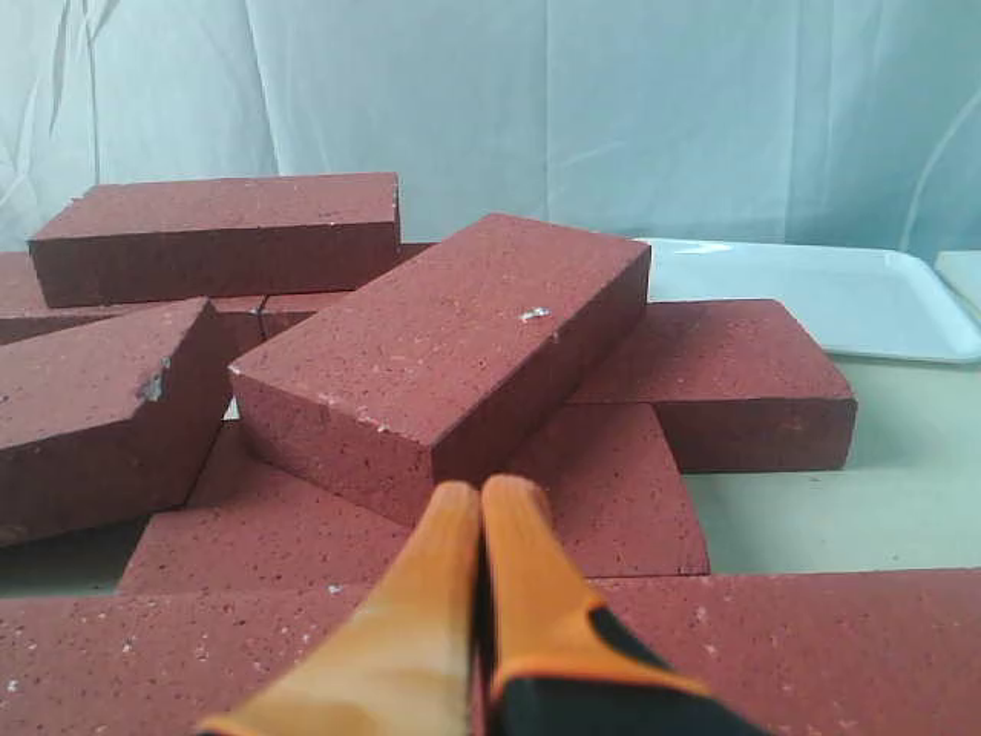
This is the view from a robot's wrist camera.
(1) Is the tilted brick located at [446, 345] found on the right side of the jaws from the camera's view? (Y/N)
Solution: N.
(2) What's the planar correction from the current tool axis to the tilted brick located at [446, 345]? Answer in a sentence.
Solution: To line the gripper up with the tilted brick located at [446, 345] in its own frame, it should move 1.7 centimetres left and 5.8 centimetres down.
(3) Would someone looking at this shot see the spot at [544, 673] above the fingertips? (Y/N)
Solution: N.
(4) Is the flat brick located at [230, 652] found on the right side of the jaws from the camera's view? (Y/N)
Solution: N.
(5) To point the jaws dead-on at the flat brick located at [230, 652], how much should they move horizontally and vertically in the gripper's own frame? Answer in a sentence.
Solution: In the gripper's frame, pointing the fingers straight at the flat brick located at [230, 652] calls for a shift of 9.0 centimetres left and 12.8 centimetres down.
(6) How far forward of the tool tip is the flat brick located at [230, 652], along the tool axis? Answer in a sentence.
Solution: Ignoring sideways offset, the flat brick located at [230, 652] is ahead of the fingertips along the gripper's axis by 11.3 centimetres.
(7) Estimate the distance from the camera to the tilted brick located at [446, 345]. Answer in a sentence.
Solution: The tilted brick located at [446, 345] is at a depth of 35.9 centimetres.
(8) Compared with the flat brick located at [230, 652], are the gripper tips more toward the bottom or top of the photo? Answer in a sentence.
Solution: The gripper tips are nearer the top of the photo than the flat brick located at [230, 652].
